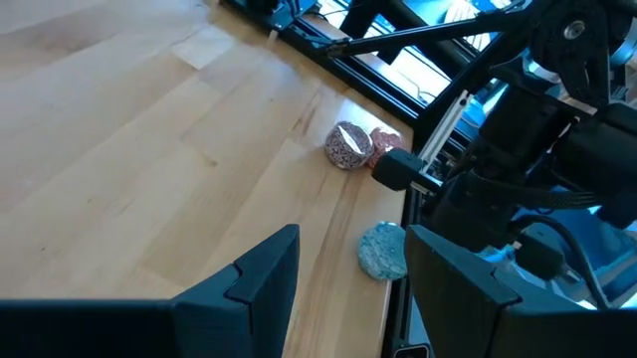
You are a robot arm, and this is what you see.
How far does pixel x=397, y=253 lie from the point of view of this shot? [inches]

13.8 inches.

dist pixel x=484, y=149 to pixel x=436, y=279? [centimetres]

23.4 centimetres.

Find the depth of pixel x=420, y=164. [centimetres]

32.8 centimetres.

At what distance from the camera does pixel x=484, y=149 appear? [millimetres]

279 millimetres.

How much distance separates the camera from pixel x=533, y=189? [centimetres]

24.9 centimetres.

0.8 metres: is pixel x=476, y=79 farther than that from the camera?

No.

